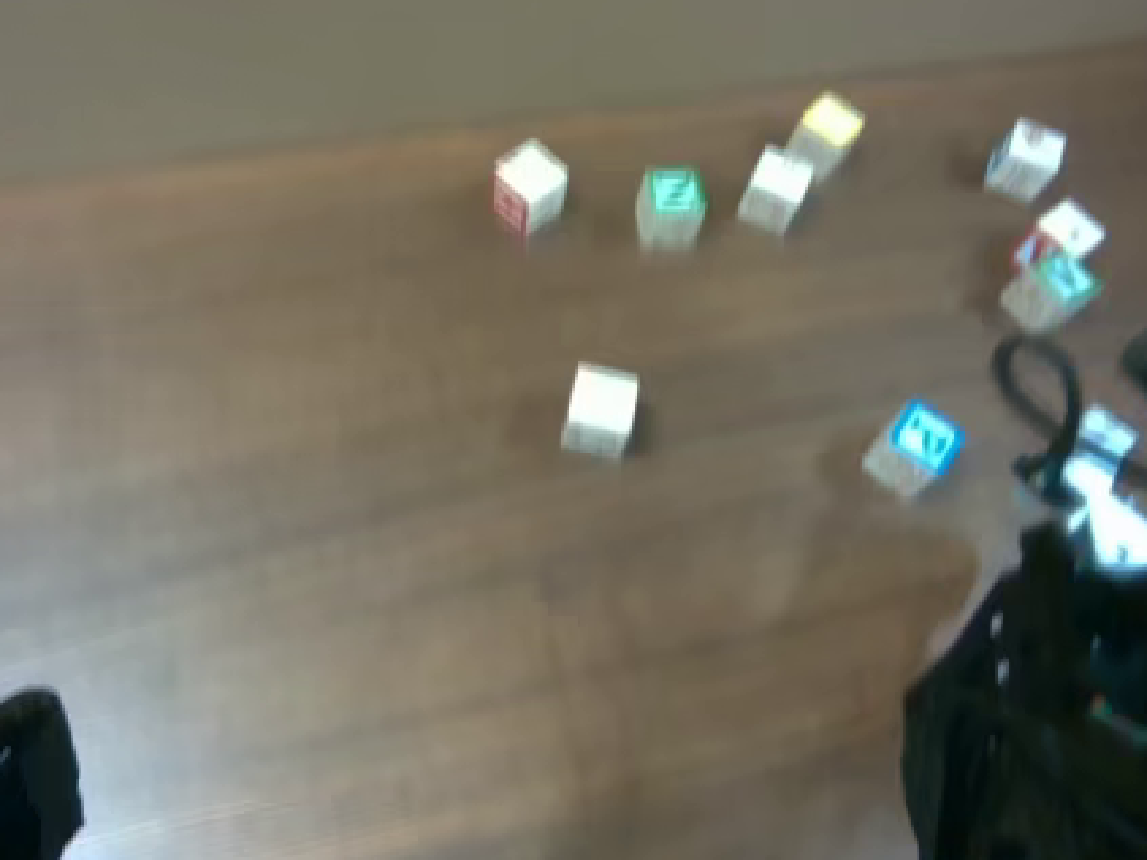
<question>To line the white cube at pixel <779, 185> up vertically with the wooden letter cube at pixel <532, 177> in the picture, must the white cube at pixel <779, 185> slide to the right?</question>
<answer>no</answer>
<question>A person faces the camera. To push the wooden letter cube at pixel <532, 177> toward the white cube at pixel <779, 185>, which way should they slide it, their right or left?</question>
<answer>left</answer>
